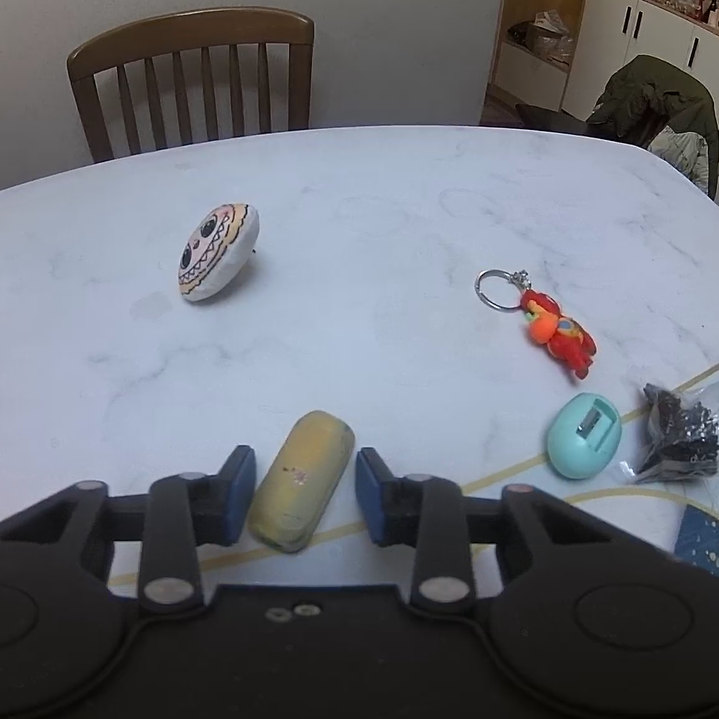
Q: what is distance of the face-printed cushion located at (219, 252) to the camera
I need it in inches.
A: About 8.2 inches.
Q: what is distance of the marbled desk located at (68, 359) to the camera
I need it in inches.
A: About 8.1 inches.
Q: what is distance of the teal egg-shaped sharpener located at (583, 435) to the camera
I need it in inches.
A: About 6.4 inches.
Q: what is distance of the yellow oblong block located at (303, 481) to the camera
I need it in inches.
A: About 6.1 inches.
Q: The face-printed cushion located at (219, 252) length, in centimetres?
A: About 5.6 centimetres.
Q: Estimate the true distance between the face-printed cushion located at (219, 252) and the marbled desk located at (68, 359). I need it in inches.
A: About 3.6 inches.
